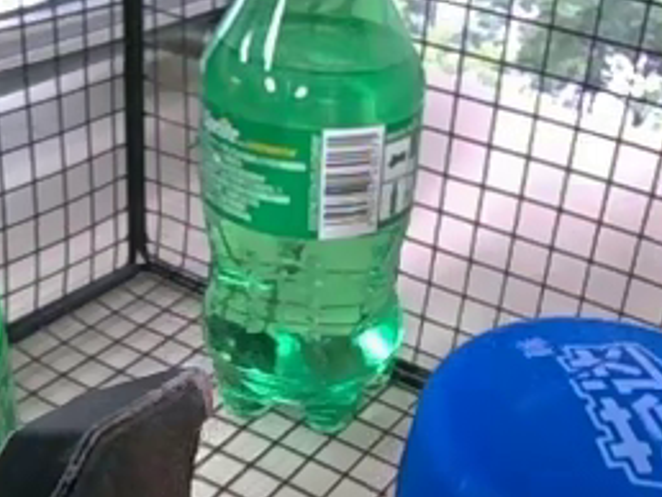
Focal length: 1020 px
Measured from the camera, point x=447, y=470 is 6.6 cm away.
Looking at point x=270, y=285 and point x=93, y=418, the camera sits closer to point x=93, y=418.
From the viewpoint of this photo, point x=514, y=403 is 6.9 cm away.
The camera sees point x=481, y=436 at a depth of 6.7 cm.
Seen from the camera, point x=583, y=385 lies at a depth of 7.0 cm.
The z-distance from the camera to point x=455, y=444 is 6.8 cm.
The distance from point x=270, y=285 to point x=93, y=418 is 21.2 cm.
